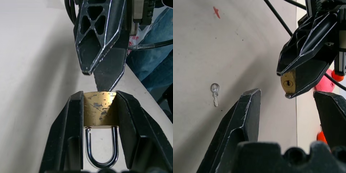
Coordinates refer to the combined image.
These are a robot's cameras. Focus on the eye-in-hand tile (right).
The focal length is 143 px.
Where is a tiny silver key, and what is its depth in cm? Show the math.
Location: (215, 93)
Edges: (214, 83), (214, 106)
Apparent size = 106 − 83 = 23 px
True size ≈ 2.4 cm
Depth = focal length × true size / apparent size = 143 × 2.4 / 23 = 14.9 cm
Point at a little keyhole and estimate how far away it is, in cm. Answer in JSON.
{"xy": [288, 83], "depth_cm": 10.9}
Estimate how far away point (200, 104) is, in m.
0.131
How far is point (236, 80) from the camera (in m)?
0.181
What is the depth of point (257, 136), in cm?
8.0
